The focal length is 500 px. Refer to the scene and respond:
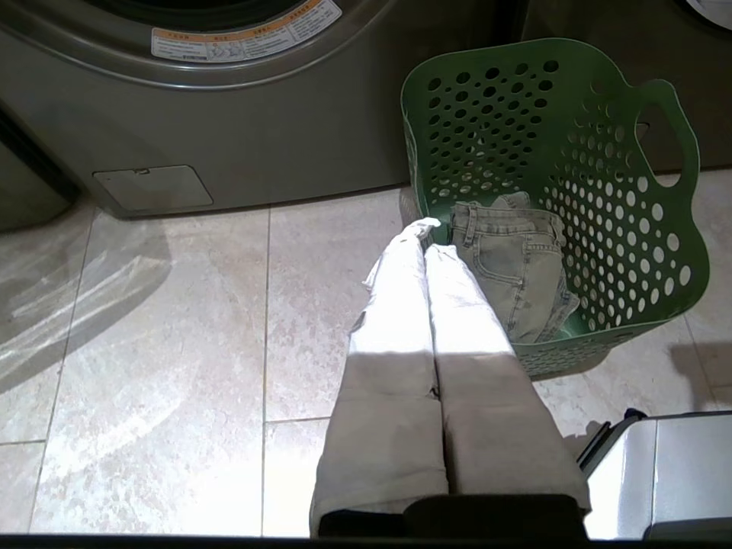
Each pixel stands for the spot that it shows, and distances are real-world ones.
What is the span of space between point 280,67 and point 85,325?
1.788 feet

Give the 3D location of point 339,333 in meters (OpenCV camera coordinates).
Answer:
(-0.044, 0.096, 0.810)

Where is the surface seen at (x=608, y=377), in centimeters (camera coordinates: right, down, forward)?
(37.2, 15.9, 74.7)

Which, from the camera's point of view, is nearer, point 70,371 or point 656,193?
point 656,193

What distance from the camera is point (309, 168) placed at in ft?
2.729

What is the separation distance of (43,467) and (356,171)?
0.674m

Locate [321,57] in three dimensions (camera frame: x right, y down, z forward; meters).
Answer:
(-0.059, -0.285, 0.650)

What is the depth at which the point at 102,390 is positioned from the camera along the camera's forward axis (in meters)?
0.793

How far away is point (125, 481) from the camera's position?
729mm

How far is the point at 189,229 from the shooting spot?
914 millimetres

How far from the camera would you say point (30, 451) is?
75.7cm

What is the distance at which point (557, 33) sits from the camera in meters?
0.636

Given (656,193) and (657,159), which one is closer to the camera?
(656,193)

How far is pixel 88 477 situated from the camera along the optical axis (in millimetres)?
735

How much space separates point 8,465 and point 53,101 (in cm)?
54.4

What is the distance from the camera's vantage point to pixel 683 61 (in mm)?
661

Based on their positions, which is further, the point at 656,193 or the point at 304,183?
the point at 304,183

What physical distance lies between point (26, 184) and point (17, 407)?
0.370 meters

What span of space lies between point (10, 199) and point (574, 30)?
0.931 m

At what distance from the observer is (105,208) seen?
88.6 centimetres

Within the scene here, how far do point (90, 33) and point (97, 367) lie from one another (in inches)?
19.71
